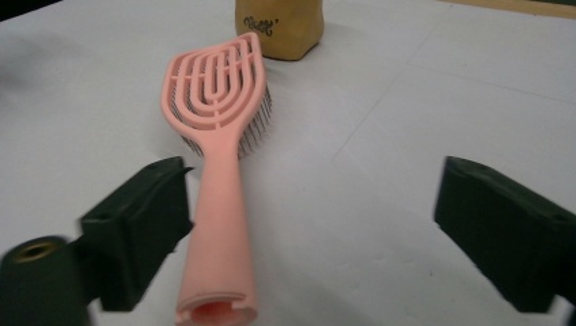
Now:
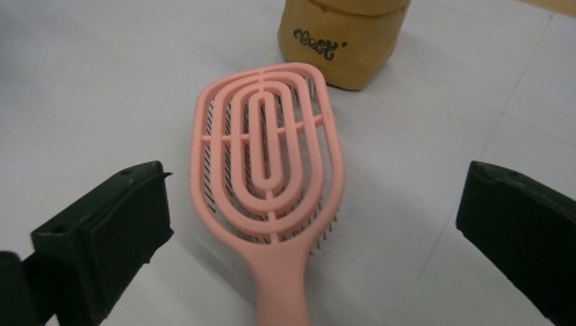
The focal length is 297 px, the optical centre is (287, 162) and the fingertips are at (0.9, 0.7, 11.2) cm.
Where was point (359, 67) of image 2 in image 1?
[291, 38]
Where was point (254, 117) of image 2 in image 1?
[210, 66]
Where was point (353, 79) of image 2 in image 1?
[290, 50]
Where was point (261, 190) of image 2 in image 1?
[210, 100]
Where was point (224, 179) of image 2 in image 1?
[186, 98]
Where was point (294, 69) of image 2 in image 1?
[240, 38]
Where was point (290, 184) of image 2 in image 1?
[229, 93]
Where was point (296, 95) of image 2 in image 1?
[239, 50]
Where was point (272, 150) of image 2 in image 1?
[219, 77]
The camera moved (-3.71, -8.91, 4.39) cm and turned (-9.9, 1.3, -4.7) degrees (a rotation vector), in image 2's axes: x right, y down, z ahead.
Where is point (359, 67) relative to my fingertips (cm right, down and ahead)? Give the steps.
In image 1: (291, 38)
Lens distortion: small
Without the rotation = (291, 38) rotated by (9.9, -1.3, 4.7) degrees = (298, -27)
Disparity in y = -27 - 67 = -94 px
Pixels from centre = -27 - 162 = -189 px
Depth = (focal length · move down - pixels from centre · move ahead) / disparity = (297 · (-8.91) - (-189) · 4.39) / (-94) = (-2646.27 - (-829.71)) / (-94) = -1816.56 / (-94) = 19.3 cm
Right of the camera = (x - centre x) · depth / focal length = (359 - 287) · 19.3 / 297 = 4.7 cm
Down from the camera = (y - centre y) · depth / focal length = (67 - 162) · 19.3 / 297 = -6.2 cm
From the fingertips = (right, down, depth) - fingertips = (4.7, -6.2, 19.3) - (0.9, 0.7, 11.2) = (3.8, -6.9, 8.1) cm
Is that point where the fingertips would close? no
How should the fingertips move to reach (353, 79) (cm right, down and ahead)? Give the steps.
In image 1: (290, 50)
Lens distortion: small
Without the rotation = (290, 50) rotated by (9.9, -1.3, 4.7) degrees = (295, -13)
Disparity in y = -13 - 79 = -92 px
Pixels from centre = -13 - 162 = -175 px
Depth = (focal length · move down - pixels from centre · move ahead) / disparity = (297 · (-8.91) - (-175) · 4.39) / (-92) = (-2646.27 - (-768.25)) / (-92) = -1878.02 / (-92) = 20.4 cm
Right of the camera = (x - centre x) · depth / focal length = (353 - 287) · 20.4 / 297 = 4.5 cm
Down from the camera = (y - centre y) · depth / focal length = (79 - 162) · 20.4 / 297 = -5.7 cm
From the fingertips = (right, down, depth) - fingertips = (4.5, -5.7, 20.4) - (0.9, 0.7, 11.2) = (3.6, -6.4, 9.2) cm
Is that point where the fingertips would close? no
